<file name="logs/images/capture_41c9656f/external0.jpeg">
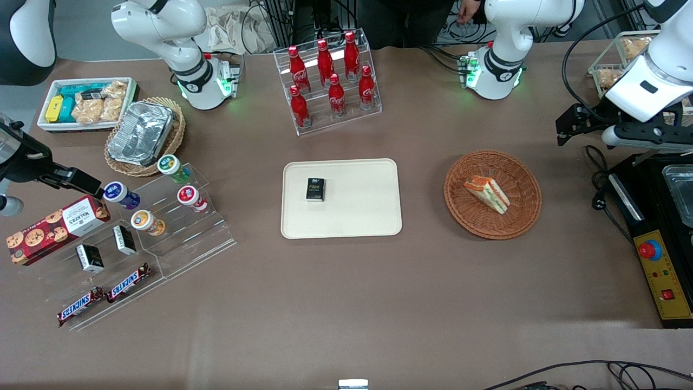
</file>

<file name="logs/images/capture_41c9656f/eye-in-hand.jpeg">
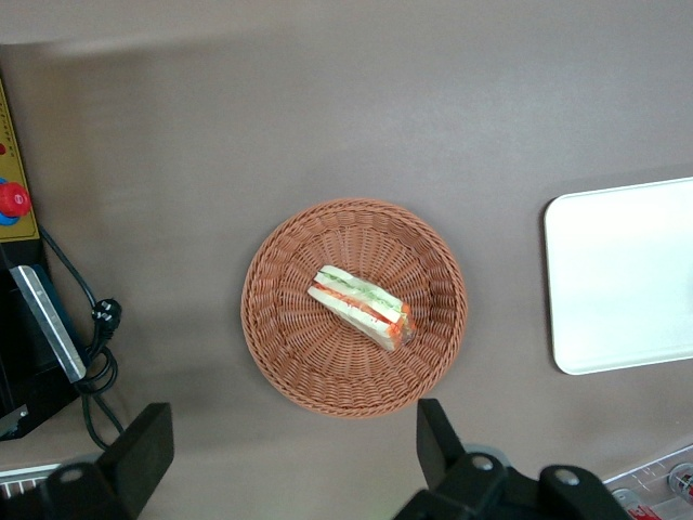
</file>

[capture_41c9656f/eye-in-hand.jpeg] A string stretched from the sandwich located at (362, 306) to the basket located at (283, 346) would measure 15.1 centimetres.
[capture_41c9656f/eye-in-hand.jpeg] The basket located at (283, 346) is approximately 29.5 centimetres in width.
